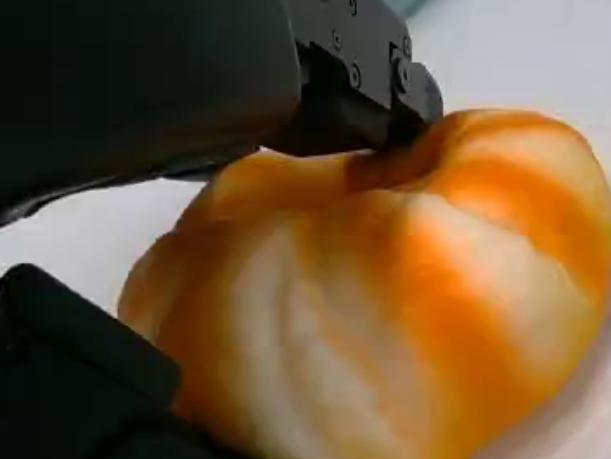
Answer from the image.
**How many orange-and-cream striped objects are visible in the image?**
There is one orange-and-cream striped object.

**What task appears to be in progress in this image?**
A gripper appears to be grasping or handling a soft, rounded item.

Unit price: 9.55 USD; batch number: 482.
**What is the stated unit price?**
The stated unit price is 9.55 USD.

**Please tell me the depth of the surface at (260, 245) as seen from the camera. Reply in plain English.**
It's roughly 11.3 cm from the lens.

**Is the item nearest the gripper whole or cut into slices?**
Whole

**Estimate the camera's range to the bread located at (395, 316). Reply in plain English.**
It's 10.8 cm away.

